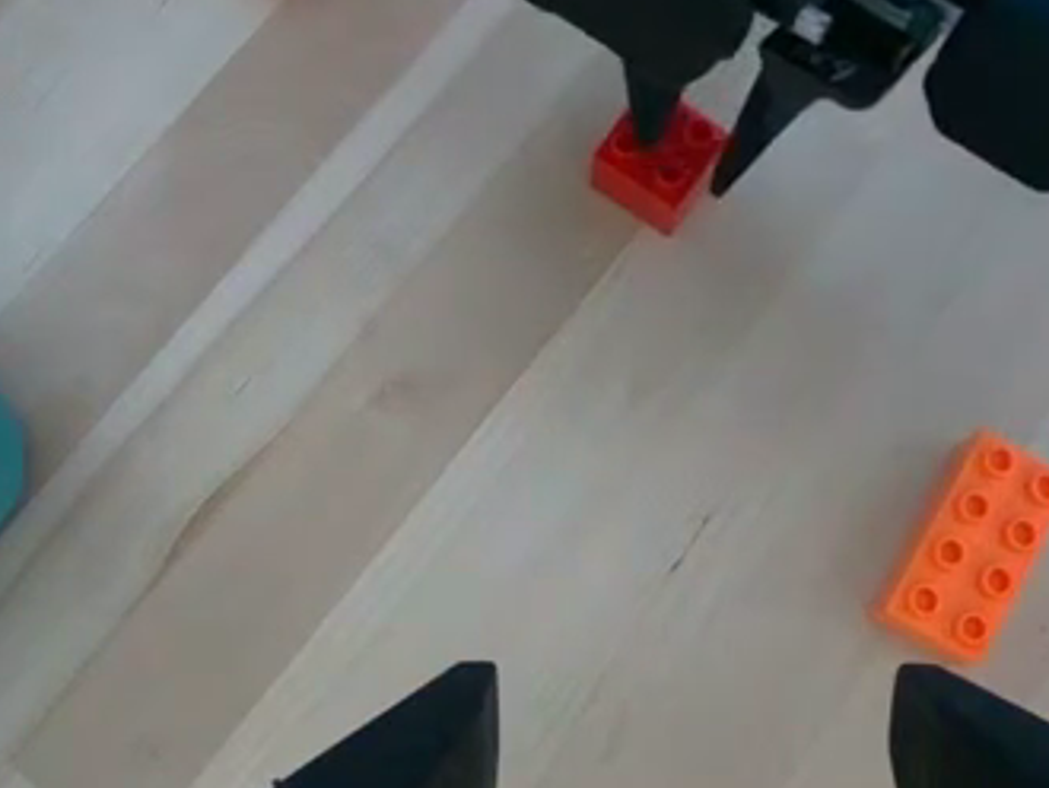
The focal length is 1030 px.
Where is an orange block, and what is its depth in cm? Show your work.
Position in the image: (952, 592)
Endpoints: (924, 643), (1027, 453)
Apparent size = √((1027 − 924)² + (643 − 453)²) = 216 px
True size ≈ 6.6 cm
Distance from the camera = focal length × true size / apparent size = 1030 × 6.6 / 216 = 31.5 cm
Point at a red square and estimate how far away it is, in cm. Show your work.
Position in the image: (650, 179)
Endpoints: (626, 205), (689, 110)
Apparent size = √((689 − 626)² + (205 − 110)²) = 114 px
True size ≈ 3.5 cm
Distance from the camera = focal length × true size / apparent size = 1030 × 3.5 / 114 = 31.6 cm
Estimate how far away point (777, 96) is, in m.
0.260
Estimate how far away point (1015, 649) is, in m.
0.320
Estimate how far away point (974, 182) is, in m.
0.342
